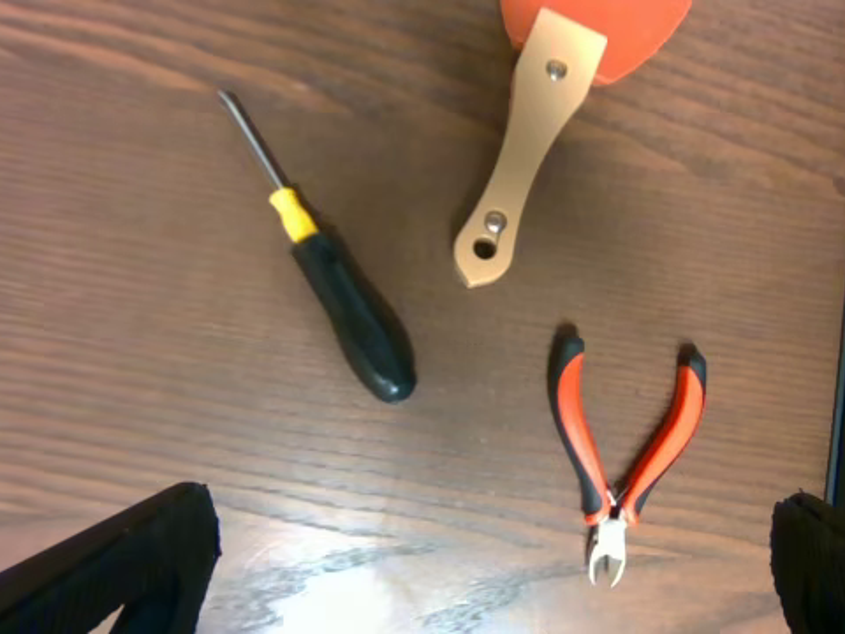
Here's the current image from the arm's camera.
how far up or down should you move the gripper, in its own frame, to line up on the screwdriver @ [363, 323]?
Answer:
3.1 centimeters down
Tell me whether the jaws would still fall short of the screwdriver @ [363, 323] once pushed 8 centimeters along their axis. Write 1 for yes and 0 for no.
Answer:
1
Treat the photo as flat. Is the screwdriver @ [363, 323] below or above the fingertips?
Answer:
above
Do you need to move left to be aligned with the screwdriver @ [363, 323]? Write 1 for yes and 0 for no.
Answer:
1
